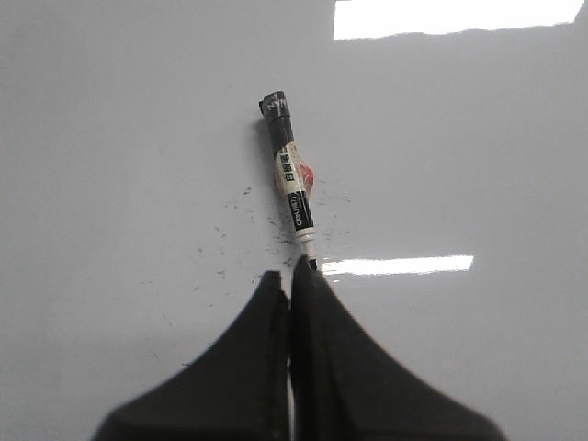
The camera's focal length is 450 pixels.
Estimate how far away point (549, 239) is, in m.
0.35
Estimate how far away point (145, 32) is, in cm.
37.7
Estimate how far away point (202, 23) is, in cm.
37.9
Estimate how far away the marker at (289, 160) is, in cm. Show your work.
True size ≈ 11.8 cm
Edges: (270, 94), (314, 246)
Size in the image = sqrt((314 - 270)^2 + (246 - 94)^2) = 158 px
Distance from the camera = focal length * true size / size in the image = 450 * 11.8 / 158 = 33.6 cm
